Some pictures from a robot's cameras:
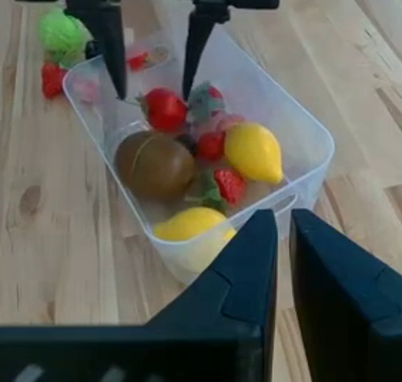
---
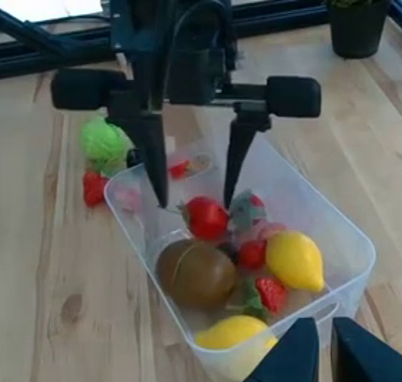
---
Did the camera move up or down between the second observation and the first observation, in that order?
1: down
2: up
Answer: 1
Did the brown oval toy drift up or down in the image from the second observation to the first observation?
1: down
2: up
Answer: 2
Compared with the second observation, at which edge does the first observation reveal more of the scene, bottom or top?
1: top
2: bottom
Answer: 2
